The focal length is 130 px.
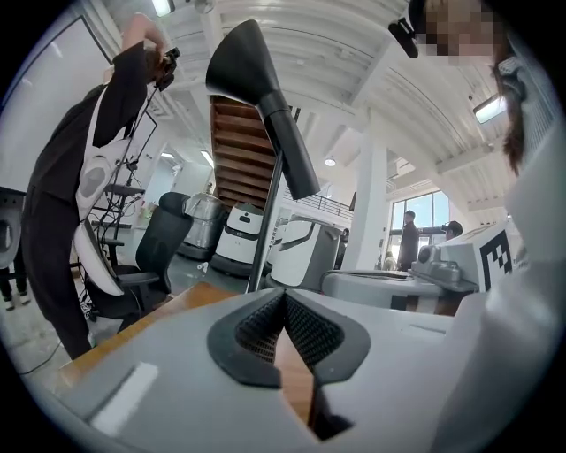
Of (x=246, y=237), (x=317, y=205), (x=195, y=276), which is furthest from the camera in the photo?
(x=317, y=205)

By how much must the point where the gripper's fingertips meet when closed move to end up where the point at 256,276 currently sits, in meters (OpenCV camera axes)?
(-0.042, 0.014, 0.056)

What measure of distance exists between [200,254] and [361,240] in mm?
2213

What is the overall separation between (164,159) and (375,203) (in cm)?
493.8

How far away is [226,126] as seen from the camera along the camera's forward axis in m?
1.869

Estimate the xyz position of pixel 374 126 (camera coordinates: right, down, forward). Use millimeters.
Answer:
(1143, -1228, 1244)

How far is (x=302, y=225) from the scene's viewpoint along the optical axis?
1561mm

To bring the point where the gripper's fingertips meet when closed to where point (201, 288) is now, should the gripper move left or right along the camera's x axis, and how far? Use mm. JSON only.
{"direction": "left", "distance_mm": 354}

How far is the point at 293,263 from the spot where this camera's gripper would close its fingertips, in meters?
1.450

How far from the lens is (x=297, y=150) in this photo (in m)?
0.167

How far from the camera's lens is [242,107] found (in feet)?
5.119

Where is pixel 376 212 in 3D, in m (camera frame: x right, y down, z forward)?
(0.891, -0.111, 1.120)

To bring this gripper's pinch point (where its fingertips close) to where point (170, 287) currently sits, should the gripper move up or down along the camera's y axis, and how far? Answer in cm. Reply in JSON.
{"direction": "down", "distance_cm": 41.2}

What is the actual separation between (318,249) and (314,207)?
545.5cm

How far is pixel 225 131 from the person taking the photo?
1.990 metres

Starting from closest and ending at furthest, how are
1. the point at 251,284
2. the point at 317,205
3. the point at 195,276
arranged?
the point at 251,284
the point at 195,276
the point at 317,205

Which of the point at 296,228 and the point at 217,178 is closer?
the point at 296,228

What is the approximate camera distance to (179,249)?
1877 mm

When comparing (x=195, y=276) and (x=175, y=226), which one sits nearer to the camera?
(x=175, y=226)

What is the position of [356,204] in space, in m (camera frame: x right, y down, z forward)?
(0.795, -0.211, 1.320)

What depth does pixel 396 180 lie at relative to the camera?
18.190ft

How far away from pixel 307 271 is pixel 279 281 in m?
0.360

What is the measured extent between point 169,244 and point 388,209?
30.898 ft

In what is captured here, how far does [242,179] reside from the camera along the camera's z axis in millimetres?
2676

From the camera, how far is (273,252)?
2.277 meters

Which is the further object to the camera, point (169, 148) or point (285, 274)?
point (169, 148)

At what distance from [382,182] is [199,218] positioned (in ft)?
8.466
